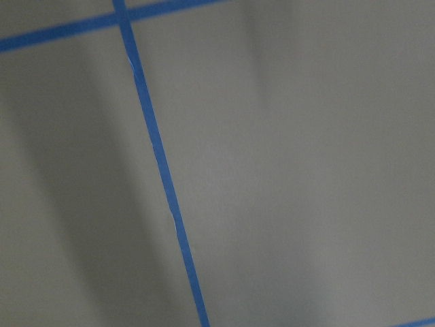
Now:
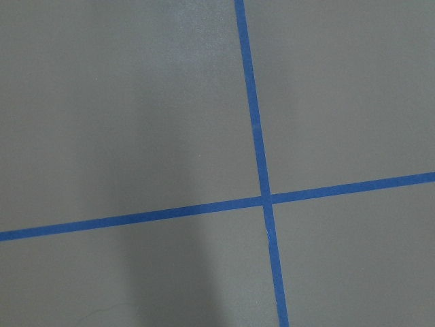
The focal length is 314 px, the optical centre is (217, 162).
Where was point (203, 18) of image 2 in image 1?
out of view
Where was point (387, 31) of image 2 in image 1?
out of view
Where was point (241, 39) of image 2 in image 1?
out of view
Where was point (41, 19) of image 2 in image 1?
out of view
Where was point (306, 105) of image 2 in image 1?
out of view
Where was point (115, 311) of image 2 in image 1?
out of view
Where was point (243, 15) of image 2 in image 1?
out of view
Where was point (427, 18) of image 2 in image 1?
out of view
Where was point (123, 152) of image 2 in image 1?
out of view
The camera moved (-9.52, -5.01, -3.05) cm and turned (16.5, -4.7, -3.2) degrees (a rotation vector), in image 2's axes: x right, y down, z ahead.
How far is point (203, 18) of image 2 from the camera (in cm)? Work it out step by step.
Same point in image 1: out of view, so can't triangulate
Depth ≈ 34.2 cm
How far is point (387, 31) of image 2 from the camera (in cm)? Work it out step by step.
Same point in image 1: out of view, so can't triangulate
Depth ≈ 33.5 cm
